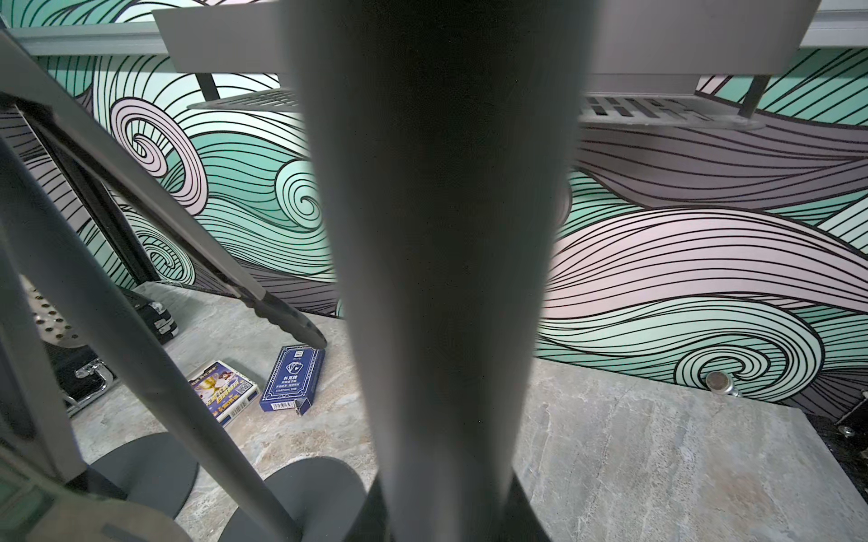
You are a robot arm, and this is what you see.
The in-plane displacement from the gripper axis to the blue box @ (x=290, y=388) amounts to 0.20 m to the left and 0.23 m down.
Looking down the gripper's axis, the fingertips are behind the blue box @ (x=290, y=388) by 0.23 m.
